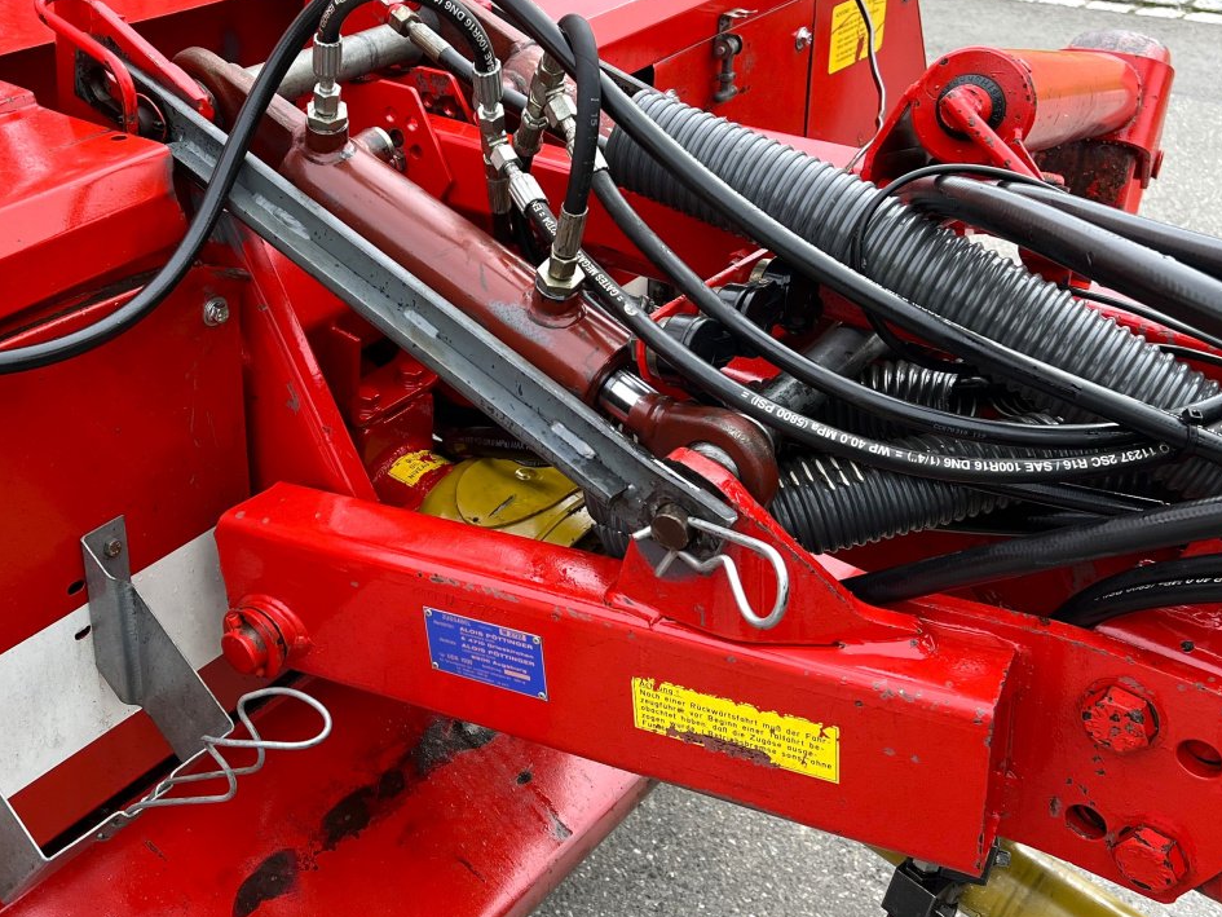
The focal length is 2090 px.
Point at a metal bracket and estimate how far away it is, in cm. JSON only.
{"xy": [453, 344], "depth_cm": 159.5}
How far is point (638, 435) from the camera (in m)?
1.534
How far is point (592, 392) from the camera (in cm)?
154.9
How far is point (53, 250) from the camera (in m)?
1.582
